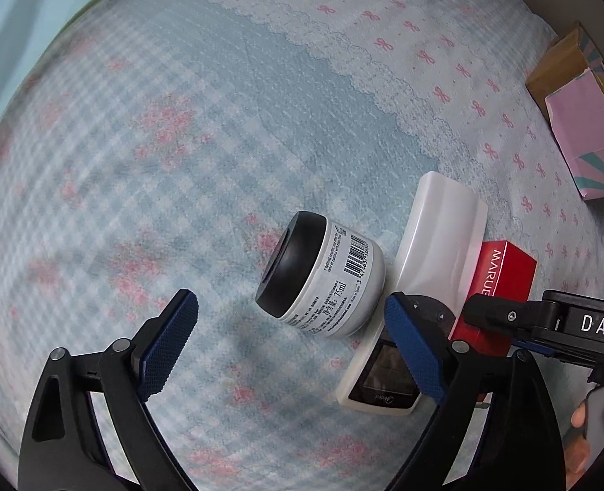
The Euclidean distance from the surface at x=193, y=211 to the surface at x=168, y=87 measures 10 cm.
Between the surface at x=109, y=104 and the surface at x=185, y=146, the distance is 10 cm.
The estimated depth of the surface at x=159, y=91 from the camera is 15 cm.
